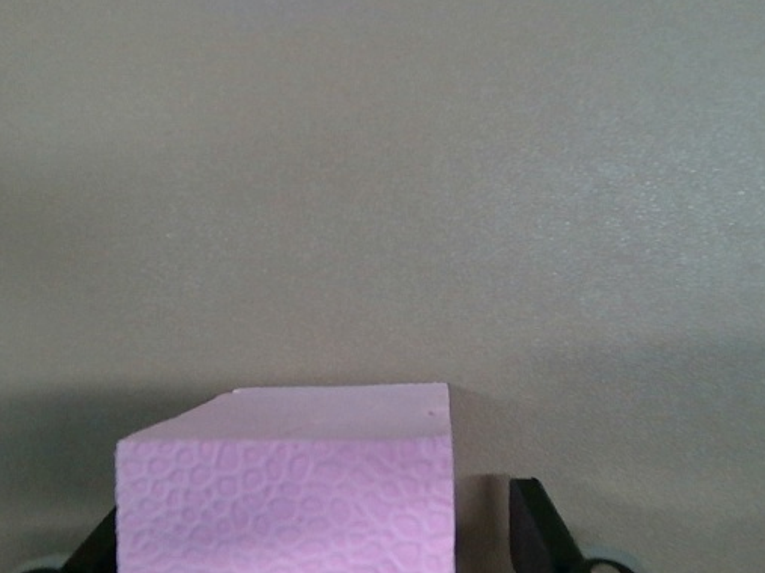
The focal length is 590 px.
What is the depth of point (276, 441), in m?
0.101
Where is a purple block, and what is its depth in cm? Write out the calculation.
Location: (285, 508)
Edges: (118, 515), (453, 509)
Apparent span = sqrt((453 - 118)^2 + (515 - 509)^2) = 335 px
Real span: about 5.8 cm
Distance = focal length * real span / apparent span = 590 * 5.8 / 335 = 10.2 cm
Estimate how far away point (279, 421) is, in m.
0.118
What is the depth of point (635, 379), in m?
0.158
